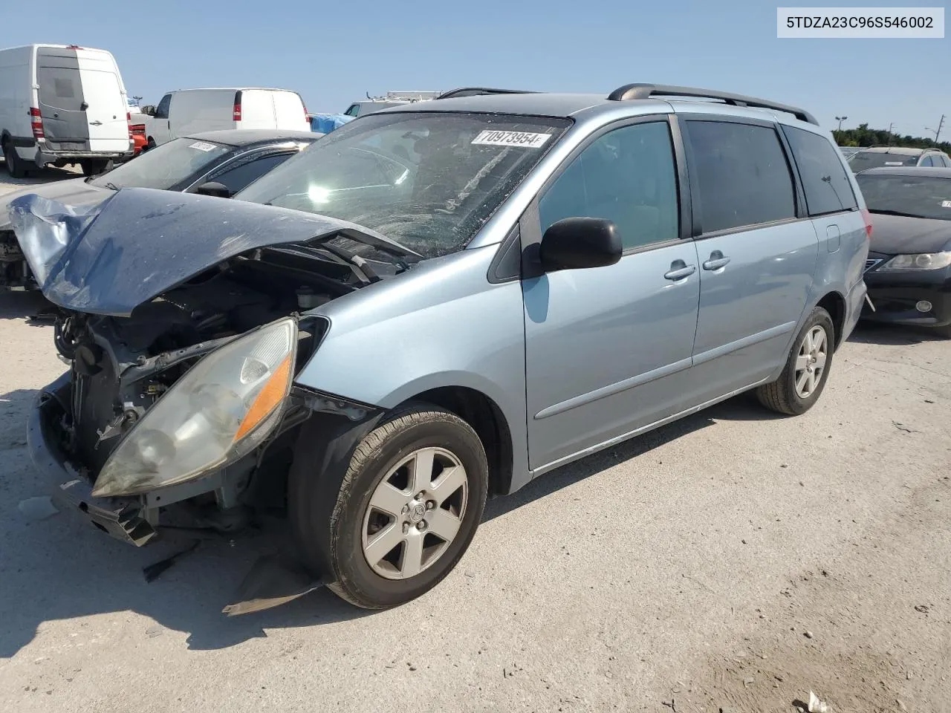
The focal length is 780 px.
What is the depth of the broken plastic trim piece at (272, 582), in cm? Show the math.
Edge pixels: (222, 613), (319, 580)
True size: about 34.0 cm
Apparent size = sqrt((319 - 222)^2 + (613 - 580)^2) = 102 px
Depth = focal length * true size / apparent size = 780 * 34.0 / 102 = 260.0 cm
